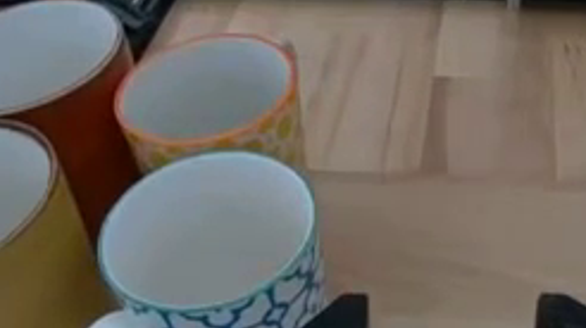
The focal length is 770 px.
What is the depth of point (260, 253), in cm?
28.9
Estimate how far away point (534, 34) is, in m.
0.65
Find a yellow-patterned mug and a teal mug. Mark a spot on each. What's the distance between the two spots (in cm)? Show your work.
Yellow-patterned mug: pixel (208, 98), depth ≈ 36.1 cm
Teal mug: pixel (208, 234), depth ≈ 29.8 cm
Difference across the image ≈ 6.3 cm
Depth difference = 36.1 - 29.8 = 6.3 cm
Straight-line distance = sqrt(difference across the image^2 + depth difference^2) = sqrt(6.3^2 + 6.3^2) = 8.9 cm
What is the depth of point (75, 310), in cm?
32.5
